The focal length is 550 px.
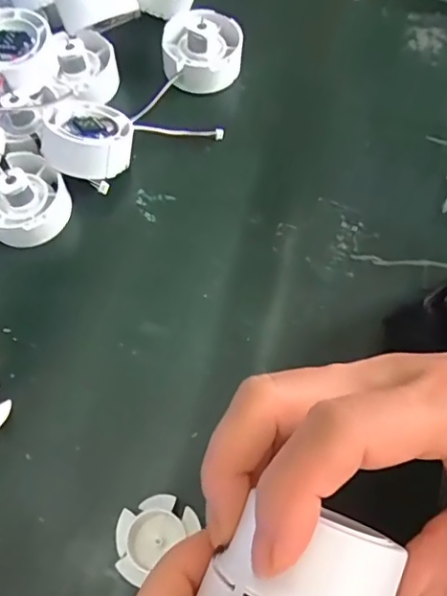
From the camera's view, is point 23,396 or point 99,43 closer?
point 23,396

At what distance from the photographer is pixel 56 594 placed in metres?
0.25

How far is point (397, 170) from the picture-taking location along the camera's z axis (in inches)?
14.23

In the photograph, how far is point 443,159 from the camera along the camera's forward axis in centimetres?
36.3

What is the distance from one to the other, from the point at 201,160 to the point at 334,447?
0.867 feet

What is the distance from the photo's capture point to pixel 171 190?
357 millimetres

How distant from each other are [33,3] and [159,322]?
9.65 inches

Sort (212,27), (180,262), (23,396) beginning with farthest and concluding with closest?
(212,27)
(180,262)
(23,396)

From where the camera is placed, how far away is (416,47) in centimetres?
40.5

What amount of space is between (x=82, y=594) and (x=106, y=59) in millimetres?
333

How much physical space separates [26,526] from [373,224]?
25.7cm

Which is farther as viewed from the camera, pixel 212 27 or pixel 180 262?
pixel 212 27

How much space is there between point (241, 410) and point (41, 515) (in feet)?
0.52

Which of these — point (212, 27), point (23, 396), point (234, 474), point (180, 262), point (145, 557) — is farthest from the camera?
point (212, 27)

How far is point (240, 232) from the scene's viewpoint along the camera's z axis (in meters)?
0.34

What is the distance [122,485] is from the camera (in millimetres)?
275

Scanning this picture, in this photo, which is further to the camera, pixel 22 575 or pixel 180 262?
pixel 180 262

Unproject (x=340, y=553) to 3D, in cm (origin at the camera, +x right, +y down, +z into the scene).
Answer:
(3.1, 6.8, 14.7)

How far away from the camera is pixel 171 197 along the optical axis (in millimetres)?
354

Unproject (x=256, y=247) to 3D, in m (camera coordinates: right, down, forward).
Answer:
(0.019, -0.030, 0.337)

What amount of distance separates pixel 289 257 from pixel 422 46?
19.9cm

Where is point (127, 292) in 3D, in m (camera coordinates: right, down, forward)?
(-0.057, -0.003, 0.324)

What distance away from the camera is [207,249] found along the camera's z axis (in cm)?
33.9
